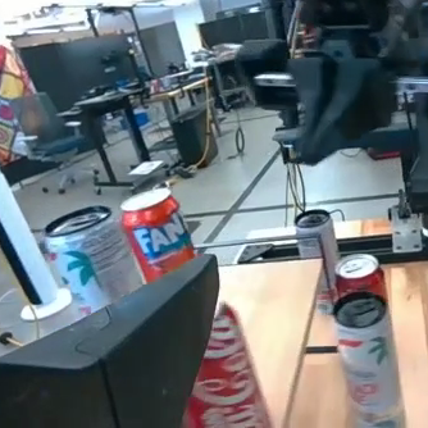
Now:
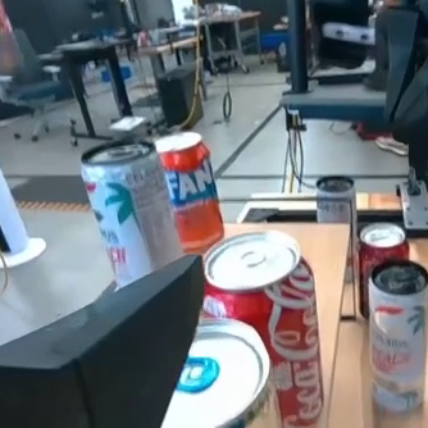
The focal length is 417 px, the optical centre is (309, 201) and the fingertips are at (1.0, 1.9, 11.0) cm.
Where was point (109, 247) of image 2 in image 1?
[80, 307]
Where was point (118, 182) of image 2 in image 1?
[75, 250]
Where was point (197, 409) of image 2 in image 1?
out of view
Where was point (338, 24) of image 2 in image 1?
[267, 74]
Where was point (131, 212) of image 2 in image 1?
[92, 274]
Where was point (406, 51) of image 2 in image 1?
[314, 94]
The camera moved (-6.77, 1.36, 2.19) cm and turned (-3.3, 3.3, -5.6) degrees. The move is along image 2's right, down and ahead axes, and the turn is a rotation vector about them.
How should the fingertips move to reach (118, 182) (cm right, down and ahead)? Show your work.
Same point in image 1: (75, 250)
Lens distortion: small
With the camera's turn undone = (75, 250) rotated by (3.3, -3.3, 5.6) degrees = (41, 202)
Disparity in x = 41 - 118 = -77 px
Pixels from centre = 41 - 309 = -268 px
Depth = (focal length * move right - pixels from centre * move ahead) / disparity = (417 * (-6.77) - (-268) * 2.19) / (-77) = (-2823.09 - (-586.92)) / (-77) = -2236.17 / (-77) = 29.0 cm
Right of the camera = (x - centre x) * depth / focal length = (118 - 309) * 29.0 / 417 = -13.3 cm
Down from the camera = (y - centre y) * depth / focal length = (182 - 201) * 29.0 / 417 = -1.3 cm
Offset = (right, down, depth) - fingertips = (-13.3, -1.3, 29.0) - (1.0, 1.9, 11.0) = (-14.3, -3.2, 18.0) cm
If I closed now, would that point be between the fingertips? no
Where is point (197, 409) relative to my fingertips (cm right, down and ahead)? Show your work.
Same point in image 1: out of view, so can't triangulate
Depth ~ 13.0 cm
Right of the camera = (x - centre x) * depth / focal length = (197 - 309) * 13.0 / 417 = -3.5 cm
Down from the camera = (y - centre y) * depth / focal length = (409 - 201) * 13.0 / 417 = 6.5 cm
Offset = (right, down, depth) - fingertips = (-3.5, 6.5, 13.0) - (1.0, 1.9, 11.0) = (-4.5, 4.6, 2.0) cm
If I closed now, would that point be between the fingertips? no
